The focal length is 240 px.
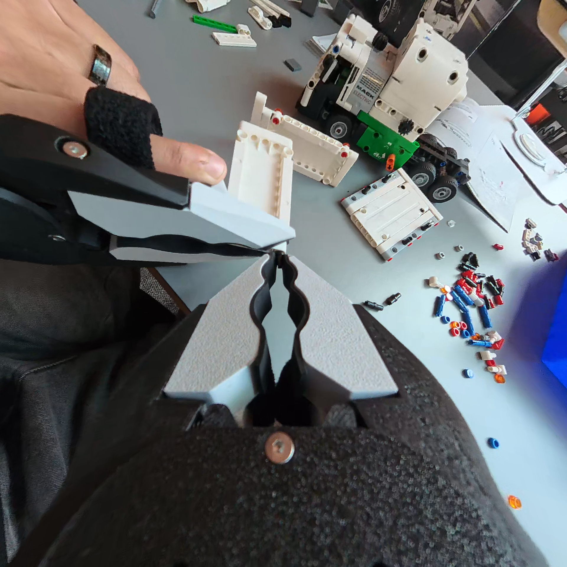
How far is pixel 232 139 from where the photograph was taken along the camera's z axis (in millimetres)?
221

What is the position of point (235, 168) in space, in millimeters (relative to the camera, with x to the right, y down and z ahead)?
(-30, -73, 150)

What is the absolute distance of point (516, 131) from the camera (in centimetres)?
45.1

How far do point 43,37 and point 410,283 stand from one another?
276 millimetres

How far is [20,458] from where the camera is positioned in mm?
175

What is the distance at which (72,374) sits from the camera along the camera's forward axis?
0.742 ft

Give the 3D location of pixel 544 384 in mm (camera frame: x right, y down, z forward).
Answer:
(266, 103, 242)

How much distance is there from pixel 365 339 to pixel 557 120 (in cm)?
201.2

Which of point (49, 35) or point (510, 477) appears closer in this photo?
point (49, 35)

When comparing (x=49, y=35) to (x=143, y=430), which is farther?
(x=49, y=35)

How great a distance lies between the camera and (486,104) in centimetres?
47.5

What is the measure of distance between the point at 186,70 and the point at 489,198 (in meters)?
0.410

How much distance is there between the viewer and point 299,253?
20.1 cm

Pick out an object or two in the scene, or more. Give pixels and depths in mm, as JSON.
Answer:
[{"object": "grey table", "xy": [199, 76], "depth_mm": 236}, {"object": "blue bin", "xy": [555, 322], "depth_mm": 277}, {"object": "booklet", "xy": [490, 159], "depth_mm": 367}, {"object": "small black pin", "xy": [279, 261], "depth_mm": 139}, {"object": "panel", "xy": [264, 178], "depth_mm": 159}]

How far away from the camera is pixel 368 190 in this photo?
24.3 cm

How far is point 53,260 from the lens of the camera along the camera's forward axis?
129 millimetres

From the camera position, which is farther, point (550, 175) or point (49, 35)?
point (550, 175)

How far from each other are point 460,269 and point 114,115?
0.317 meters
